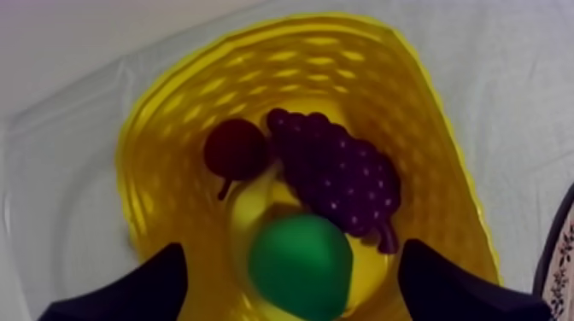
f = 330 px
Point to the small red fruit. <234, 149>
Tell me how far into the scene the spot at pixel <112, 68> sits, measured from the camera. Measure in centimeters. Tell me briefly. Maybe 33.2 cm.
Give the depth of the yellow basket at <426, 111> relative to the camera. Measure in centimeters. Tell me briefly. 19.2 cm, roughly.
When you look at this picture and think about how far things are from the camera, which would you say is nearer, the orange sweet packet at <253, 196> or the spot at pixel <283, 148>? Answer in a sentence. No orange sweet packet in view, so I can't say.
